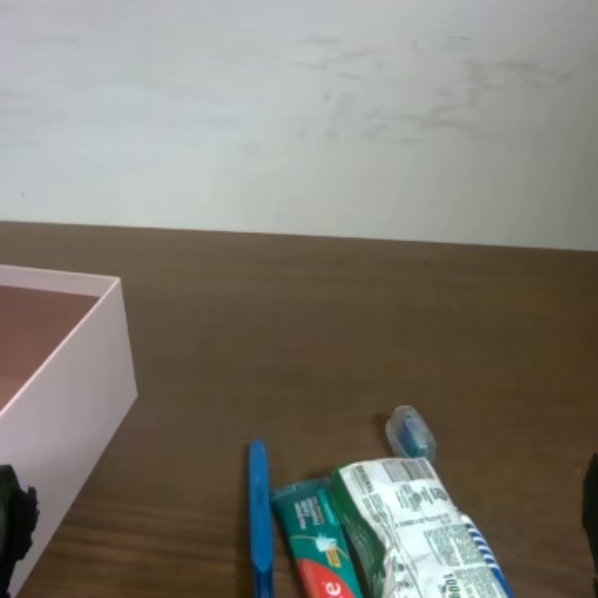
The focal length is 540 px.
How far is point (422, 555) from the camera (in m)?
0.236
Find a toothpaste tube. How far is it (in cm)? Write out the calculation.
Location: (308, 520)
Opposite edges: (292, 551), (343, 536)
Apparent size = √((343 − 292)² + (551 − 536)²) = 53 px
Real size ≈ 2.6 cm
Distance from the camera = focal length × real size ÷ apparent size = 540 × 2.6 ÷ 53 = 26.5 cm
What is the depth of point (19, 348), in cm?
36.2
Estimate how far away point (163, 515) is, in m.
0.289
